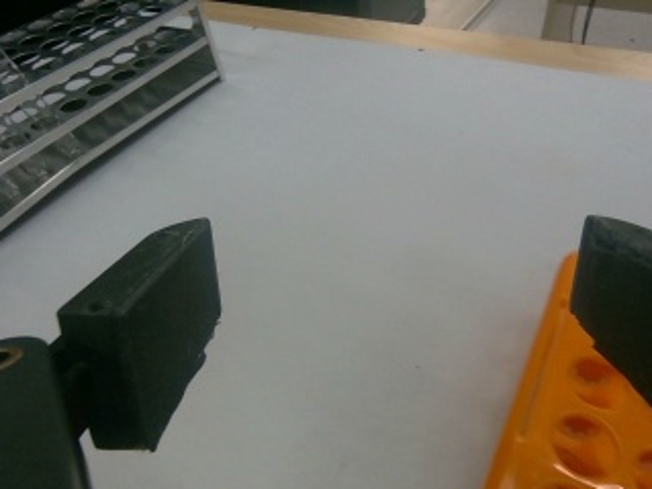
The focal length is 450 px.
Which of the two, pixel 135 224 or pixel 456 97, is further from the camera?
pixel 456 97

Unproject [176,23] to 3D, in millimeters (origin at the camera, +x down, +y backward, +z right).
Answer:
(-204, -421, -137)

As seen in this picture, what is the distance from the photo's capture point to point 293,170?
31.4 centimetres

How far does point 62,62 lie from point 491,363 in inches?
12.85

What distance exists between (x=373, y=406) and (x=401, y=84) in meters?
0.283

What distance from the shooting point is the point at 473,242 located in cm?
24.6

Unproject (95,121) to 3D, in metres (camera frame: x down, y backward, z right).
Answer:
(-0.090, -0.341, -0.169)

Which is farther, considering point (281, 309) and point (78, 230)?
point (78, 230)

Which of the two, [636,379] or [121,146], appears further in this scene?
[121,146]

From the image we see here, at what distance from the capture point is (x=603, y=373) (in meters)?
0.138

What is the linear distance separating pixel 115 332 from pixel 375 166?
0.257 meters

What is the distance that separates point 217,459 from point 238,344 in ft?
0.176

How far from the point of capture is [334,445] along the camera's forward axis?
183 mm

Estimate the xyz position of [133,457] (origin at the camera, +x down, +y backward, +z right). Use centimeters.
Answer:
(9.0, -19.3, -8.0)

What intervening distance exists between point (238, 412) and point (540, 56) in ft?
1.387

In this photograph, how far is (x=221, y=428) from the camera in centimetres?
19.6

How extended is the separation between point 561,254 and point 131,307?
22.6cm

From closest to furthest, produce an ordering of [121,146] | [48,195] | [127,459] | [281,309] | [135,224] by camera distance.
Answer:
[127,459] → [281,309] → [135,224] → [48,195] → [121,146]

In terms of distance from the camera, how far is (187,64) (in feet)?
1.312

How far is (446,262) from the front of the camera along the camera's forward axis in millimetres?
239

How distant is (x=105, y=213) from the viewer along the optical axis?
0.310 metres

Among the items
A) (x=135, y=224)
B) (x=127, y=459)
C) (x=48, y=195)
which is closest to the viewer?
(x=127, y=459)

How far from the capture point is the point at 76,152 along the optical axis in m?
0.330
